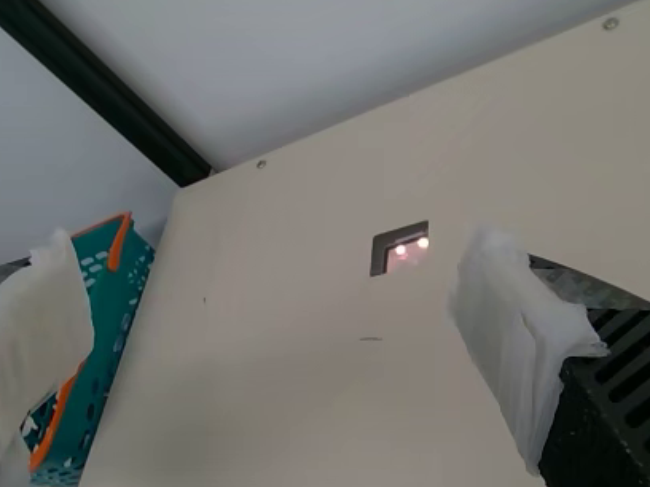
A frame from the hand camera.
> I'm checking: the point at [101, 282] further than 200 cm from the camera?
No
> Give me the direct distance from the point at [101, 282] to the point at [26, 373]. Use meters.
0.73 m or so.
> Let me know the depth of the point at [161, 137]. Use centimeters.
The camera is 87 cm from the point at [161, 137].
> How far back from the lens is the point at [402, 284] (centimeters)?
58 cm or so.
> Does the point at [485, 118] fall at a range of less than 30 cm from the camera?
No
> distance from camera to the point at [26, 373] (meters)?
0.10 m, roughly.
